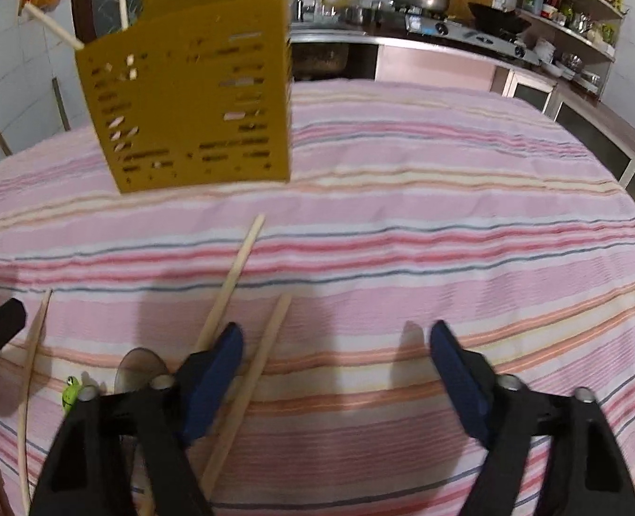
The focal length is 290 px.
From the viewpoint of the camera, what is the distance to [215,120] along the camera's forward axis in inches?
6.57

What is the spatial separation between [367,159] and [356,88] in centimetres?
16.1

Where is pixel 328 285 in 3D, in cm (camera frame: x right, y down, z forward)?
(0.6, 1.4, 14.6)

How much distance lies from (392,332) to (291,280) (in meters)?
0.057

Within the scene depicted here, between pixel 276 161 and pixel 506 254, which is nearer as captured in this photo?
pixel 506 254

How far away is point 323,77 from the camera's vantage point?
2.971 ft

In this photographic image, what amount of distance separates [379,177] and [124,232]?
0.620 ft

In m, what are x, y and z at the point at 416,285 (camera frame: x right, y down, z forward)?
(0.052, 0.015, 0.146)

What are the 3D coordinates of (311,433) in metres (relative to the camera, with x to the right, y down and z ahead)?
(-0.003, 0.071, 0.102)

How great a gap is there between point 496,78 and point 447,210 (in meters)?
1.205

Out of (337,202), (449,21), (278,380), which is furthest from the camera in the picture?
(449,21)

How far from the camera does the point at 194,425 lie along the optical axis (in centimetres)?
6.8

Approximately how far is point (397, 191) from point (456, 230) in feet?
0.162

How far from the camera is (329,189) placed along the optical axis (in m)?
0.194

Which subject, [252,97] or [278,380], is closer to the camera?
[278,380]

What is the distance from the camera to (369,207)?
182 mm

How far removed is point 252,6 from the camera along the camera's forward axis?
112 mm

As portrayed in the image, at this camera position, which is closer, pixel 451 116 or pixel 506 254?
pixel 506 254

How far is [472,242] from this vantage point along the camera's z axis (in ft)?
0.537

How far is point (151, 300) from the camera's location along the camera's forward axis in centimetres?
14.0

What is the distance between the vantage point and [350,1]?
0.953 meters

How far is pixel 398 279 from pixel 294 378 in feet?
0.241

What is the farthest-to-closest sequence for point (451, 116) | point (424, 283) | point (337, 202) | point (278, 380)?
point (451, 116) > point (337, 202) > point (424, 283) > point (278, 380)
